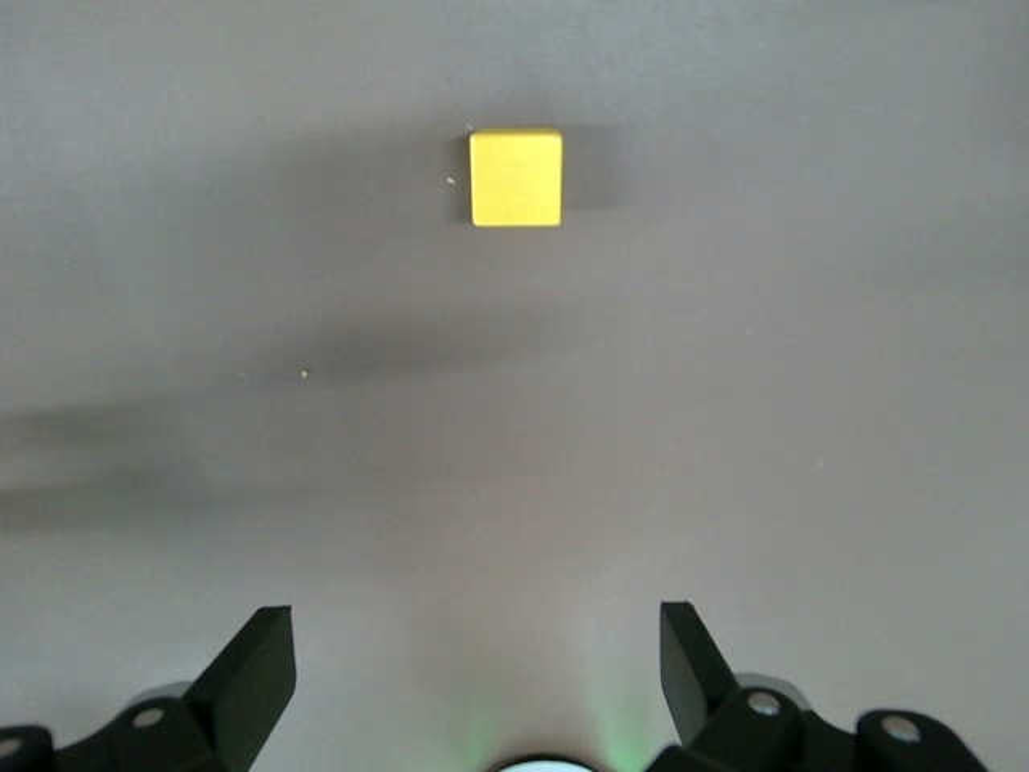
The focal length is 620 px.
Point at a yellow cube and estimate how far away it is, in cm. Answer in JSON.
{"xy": [516, 161], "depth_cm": 33.7}
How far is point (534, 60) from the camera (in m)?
0.349
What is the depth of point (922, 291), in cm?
40.1
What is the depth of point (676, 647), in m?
0.133
